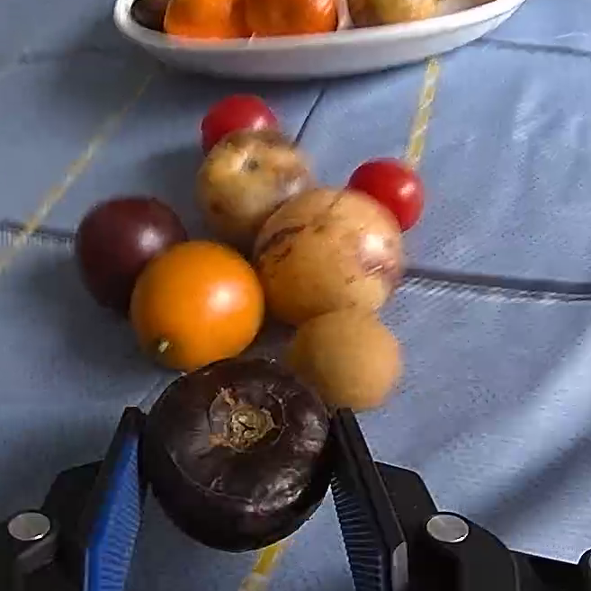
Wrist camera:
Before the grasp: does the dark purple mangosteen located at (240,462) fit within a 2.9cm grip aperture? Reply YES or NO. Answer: NO.
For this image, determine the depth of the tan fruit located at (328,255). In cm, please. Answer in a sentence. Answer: Measured from the camera, the tan fruit located at (328,255) is 15.1cm away.
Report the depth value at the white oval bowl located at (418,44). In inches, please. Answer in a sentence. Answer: The z-distance from the camera to the white oval bowl located at (418,44) is 8.7in.
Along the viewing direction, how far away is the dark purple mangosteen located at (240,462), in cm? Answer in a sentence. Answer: The camera sees the dark purple mangosteen located at (240,462) at a depth of 10.5cm.
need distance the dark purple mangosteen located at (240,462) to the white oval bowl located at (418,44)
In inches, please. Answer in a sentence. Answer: The actual distance between the dark purple mangosteen located at (240,462) and the white oval bowl located at (418,44) is close to 7.8in.
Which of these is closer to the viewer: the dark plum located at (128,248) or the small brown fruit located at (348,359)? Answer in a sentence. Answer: Between the dark plum located at (128,248) and the small brown fruit located at (348,359), the lens is nearest to the small brown fruit.
